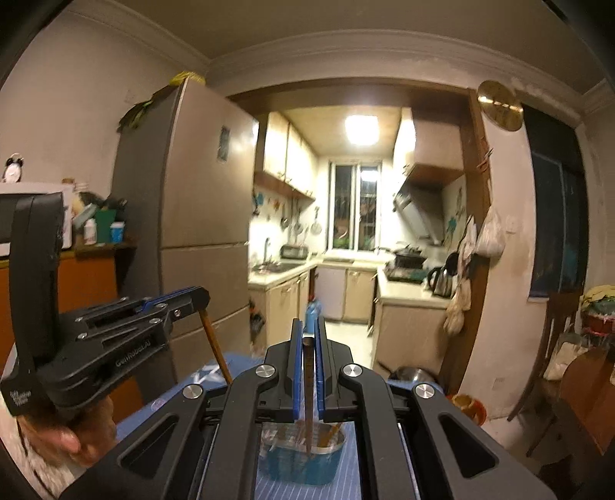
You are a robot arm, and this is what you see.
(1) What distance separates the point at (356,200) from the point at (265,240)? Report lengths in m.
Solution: approximately 1.55 metres
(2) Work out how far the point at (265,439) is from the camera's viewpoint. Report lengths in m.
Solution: approximately 0.29 metres
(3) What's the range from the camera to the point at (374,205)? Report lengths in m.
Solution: approximately 3.34 metres
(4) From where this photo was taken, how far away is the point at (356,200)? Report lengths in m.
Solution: approximately 3.39 metres
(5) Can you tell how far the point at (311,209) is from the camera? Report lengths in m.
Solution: approximately 3.43 metres
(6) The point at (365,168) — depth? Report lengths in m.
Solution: approximately 3.28 metres
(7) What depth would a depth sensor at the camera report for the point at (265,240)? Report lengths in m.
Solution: approximately 2.72 metres
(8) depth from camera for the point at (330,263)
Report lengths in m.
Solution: approximately 3.05 metres
